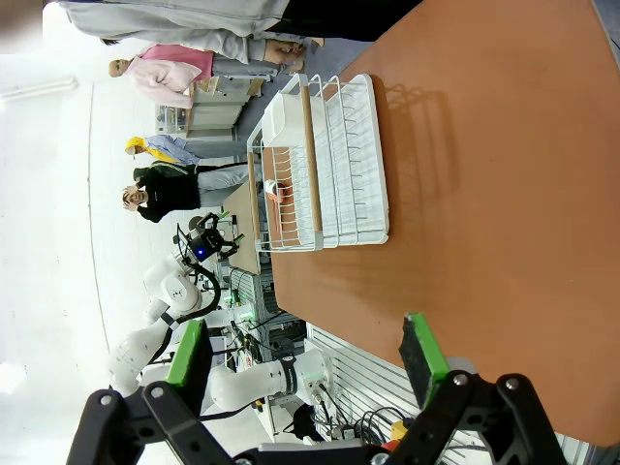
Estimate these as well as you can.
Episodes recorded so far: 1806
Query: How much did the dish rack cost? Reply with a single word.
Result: Unknown
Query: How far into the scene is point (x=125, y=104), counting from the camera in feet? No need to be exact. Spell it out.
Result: Twelve feet.
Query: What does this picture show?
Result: It shows a sideways view of a dish rack on a brown tabletop, with a gripper's green-lined jaws in front and people and a white robot arm in the background.
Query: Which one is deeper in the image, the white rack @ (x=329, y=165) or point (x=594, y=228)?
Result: The white rack @ (x=329, y=165).
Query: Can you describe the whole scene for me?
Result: The view is turned on its side and looks across a brown table holding a white wire dish rack with wooden rails. Black jaws with green inner strips reach in from the edge of the view, near a white robot arm and a tangle of cables. Several people stand in the bright, white-walled room beyond.
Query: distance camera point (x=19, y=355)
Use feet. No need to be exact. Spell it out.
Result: Nine feet.
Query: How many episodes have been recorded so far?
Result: So far, 1806 episodes have been recorded.
